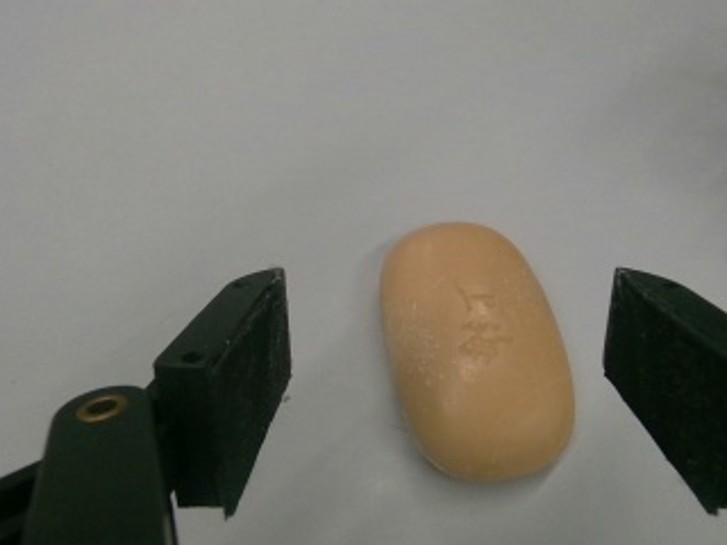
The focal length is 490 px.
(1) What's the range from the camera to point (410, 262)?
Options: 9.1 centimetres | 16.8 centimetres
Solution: 16.8 centimetres
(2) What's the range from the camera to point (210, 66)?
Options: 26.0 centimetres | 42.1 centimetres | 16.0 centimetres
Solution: 26.0 centimetres
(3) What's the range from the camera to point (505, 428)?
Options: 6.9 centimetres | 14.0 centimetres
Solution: 14.0 centimetres
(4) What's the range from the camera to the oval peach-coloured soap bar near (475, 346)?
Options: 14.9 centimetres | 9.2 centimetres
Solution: 14.9 centimetres
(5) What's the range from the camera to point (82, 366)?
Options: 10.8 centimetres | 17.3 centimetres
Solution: 17.3 centimetres
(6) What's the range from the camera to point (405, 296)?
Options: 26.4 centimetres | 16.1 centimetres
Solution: 16.1 centimetres
